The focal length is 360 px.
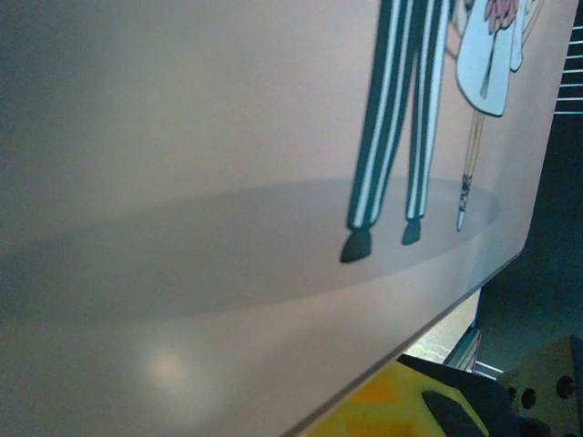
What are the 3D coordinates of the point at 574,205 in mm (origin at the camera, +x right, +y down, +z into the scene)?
(408, -18, 505)

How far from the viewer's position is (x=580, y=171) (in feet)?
1.625

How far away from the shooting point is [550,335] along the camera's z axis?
546mm

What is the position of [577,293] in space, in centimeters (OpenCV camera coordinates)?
(42.2, 11.2, 51.8)

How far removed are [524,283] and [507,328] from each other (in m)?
0.084

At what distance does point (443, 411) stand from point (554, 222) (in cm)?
59.6

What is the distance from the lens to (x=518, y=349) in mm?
579

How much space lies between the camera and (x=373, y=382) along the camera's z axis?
0.214ft

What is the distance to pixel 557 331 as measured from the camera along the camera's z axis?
0.539m

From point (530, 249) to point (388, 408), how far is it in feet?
1.995

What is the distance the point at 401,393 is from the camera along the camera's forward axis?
0.200 ft

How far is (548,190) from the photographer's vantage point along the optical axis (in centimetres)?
52.3

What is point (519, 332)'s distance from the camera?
1.886 ft
